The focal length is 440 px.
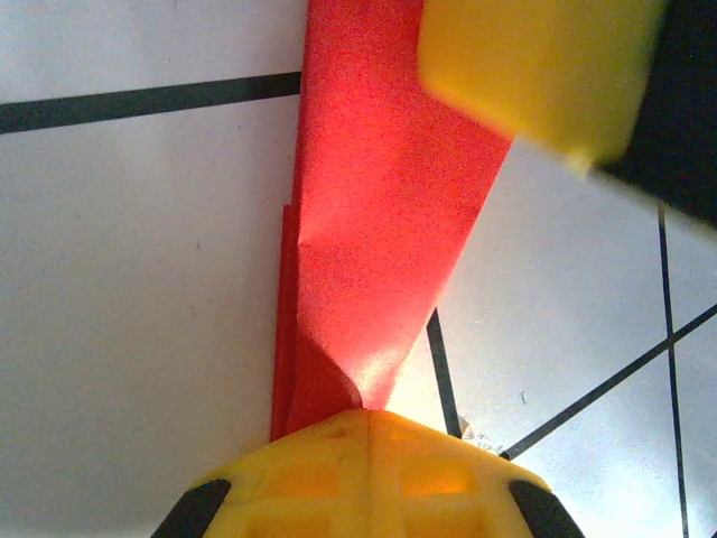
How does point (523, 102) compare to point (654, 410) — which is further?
point (654, 410)

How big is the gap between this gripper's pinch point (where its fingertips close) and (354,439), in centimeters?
1.8

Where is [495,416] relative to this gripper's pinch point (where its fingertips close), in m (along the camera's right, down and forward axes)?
(0.035, 0.004, 0.022)

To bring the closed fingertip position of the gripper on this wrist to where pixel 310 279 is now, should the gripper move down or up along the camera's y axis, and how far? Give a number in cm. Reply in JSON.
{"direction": "up", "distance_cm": 3.3}

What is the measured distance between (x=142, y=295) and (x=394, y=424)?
0.05m

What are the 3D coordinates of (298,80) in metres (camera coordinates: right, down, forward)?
(-0.011, -0.036, 0.082)

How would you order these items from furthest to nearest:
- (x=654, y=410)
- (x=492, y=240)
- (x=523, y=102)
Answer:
1. (x=654, y=410)
2. (x=492, y=240)
3. (x=523, y=102)

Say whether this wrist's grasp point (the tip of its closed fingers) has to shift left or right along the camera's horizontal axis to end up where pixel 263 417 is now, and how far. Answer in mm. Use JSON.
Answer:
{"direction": "left", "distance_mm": 19}

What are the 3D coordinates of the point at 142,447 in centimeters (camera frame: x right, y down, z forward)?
(-3.6, 3.0, 7.4)

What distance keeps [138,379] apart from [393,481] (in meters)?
0.04

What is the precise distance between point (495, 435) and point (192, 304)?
8.5cm

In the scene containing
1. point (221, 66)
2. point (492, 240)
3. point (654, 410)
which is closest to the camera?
point (221, 66)

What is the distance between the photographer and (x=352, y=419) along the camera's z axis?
84mm

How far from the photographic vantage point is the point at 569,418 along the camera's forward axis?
0.13 meters

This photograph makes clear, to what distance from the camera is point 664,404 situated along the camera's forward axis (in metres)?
0.16

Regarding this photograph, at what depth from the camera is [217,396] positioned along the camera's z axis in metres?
0.08

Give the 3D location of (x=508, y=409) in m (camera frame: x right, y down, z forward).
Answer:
(0.041, 0.037, 0.118)

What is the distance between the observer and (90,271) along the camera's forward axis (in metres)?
0.07

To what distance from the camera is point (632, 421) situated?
0.489 ft

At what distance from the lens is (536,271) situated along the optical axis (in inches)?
4.67

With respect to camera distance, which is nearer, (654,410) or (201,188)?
(201,188)

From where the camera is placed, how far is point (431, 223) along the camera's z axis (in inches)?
3.71

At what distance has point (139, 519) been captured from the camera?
75 mm

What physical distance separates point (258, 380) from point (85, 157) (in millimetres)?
47

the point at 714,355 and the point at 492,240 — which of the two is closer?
the point at 492,240

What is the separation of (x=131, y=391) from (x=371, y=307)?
1.79 inches
